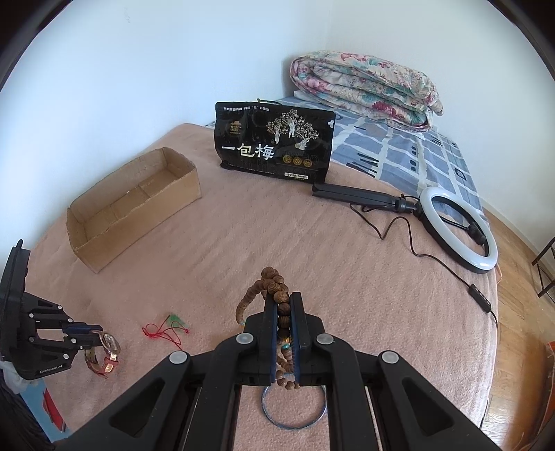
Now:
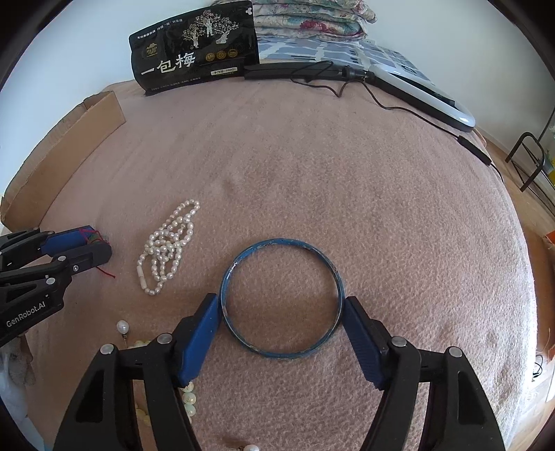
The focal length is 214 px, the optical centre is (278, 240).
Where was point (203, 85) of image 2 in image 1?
[275, 184]
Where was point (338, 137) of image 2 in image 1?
[365, 295]
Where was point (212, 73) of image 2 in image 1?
[285, 174]
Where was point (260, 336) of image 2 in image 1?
[275, 415]
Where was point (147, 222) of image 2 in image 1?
[222, 331]
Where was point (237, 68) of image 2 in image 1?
[308, 177]
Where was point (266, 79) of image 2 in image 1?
[330, 200]
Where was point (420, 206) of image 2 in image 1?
hidden
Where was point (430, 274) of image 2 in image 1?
hidden
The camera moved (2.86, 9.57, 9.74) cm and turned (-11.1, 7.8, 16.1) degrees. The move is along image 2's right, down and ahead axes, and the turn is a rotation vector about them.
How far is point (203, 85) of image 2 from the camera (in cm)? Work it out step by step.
Match in image 1: (275, 184)
Lens distortion: too large to triangulate
Depth ~ 27.9 cm
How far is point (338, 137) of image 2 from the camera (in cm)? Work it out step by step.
Match in image 1: (365, 295)
Lens distortion: too large to triangulate
Depth ~ 19.1 cm
